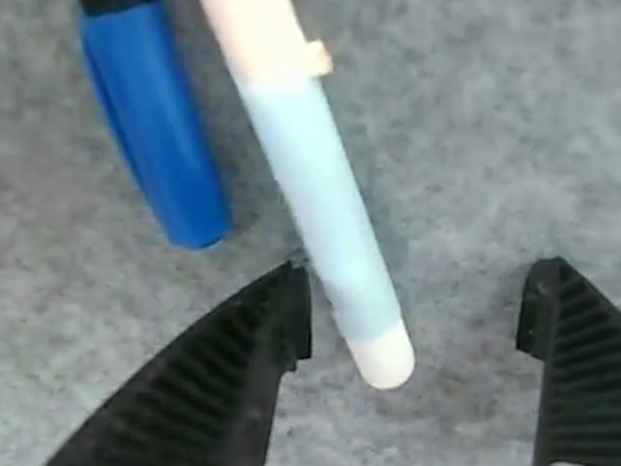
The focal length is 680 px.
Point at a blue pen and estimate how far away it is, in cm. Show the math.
Location: (135, 68)
Opposite edges: (84, 55), (168, 27)
Apparent size = √((168 − 84)² + (55 − 27)²) = 89 px
True size ≈ 1.3 cm
Depth = focal length × true size / apparent size = 680 × 1.3 / 89 = 9.9 cm
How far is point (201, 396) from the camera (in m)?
0.10
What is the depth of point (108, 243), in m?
0.12
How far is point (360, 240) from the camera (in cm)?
11.4
